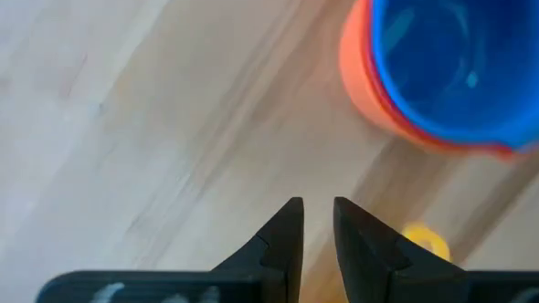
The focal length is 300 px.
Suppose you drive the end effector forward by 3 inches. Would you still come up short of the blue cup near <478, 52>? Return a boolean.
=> False
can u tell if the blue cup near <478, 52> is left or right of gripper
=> Right.
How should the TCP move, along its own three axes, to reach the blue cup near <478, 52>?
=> 3.1 inches to the right, 2.2 inches up and 2.2 inches forward.
